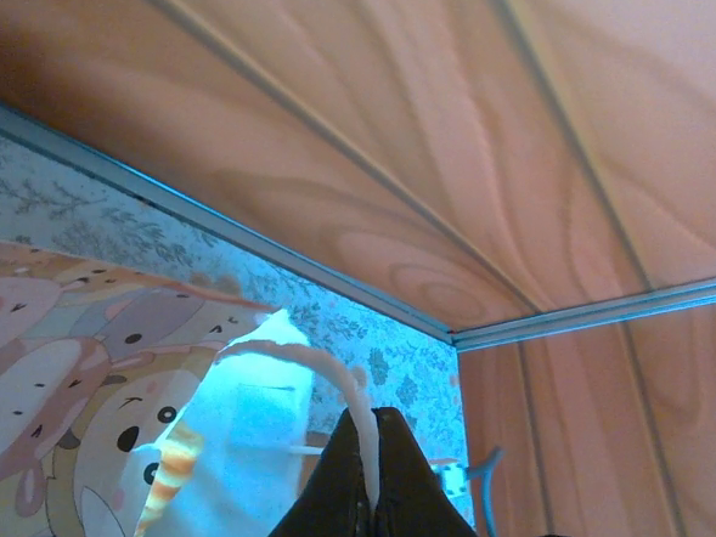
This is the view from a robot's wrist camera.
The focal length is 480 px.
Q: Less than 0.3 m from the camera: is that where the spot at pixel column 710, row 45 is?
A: no
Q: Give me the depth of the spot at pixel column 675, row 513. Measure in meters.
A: The camera is 0.753 m from the spot at pixel column 675, row 513.
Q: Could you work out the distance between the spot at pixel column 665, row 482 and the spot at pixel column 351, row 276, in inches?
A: roughly 24.4 in
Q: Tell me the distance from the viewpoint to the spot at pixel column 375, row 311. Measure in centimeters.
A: Its depth is about 80.7 cm.
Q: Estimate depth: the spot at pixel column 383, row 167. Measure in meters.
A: Roughly 0.541 m.
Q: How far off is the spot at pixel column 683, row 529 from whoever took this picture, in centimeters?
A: Depth: 74.1 cm.
